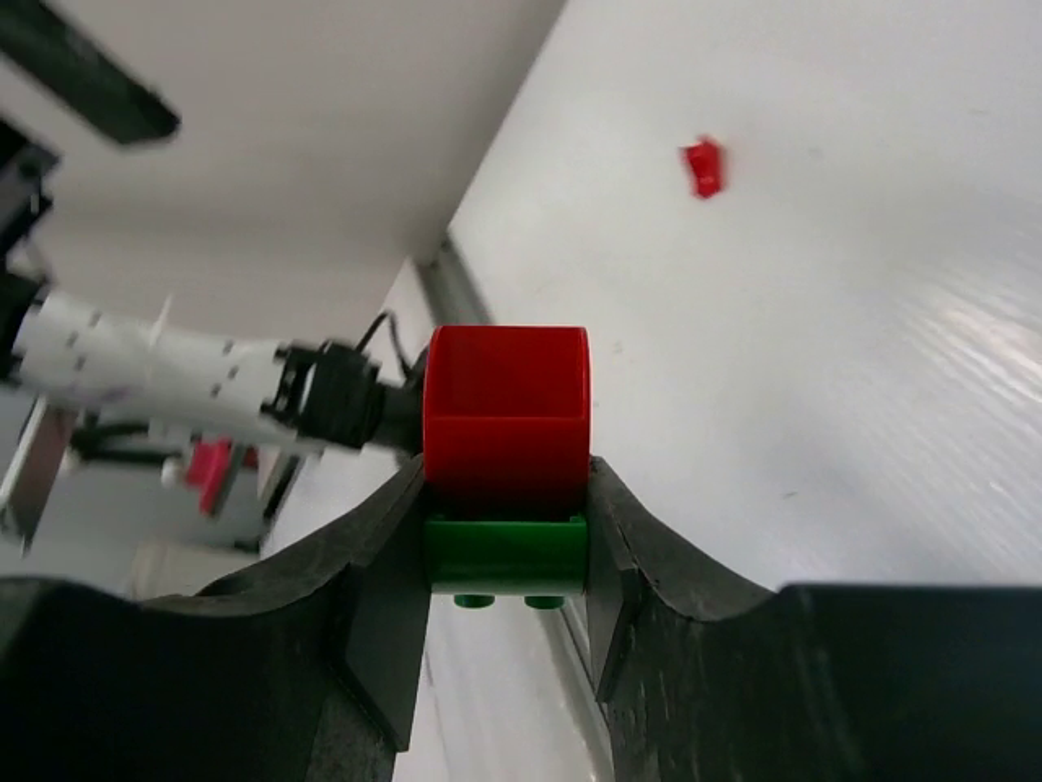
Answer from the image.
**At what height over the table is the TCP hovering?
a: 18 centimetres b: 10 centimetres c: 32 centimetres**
a

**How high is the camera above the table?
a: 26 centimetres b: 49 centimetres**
a

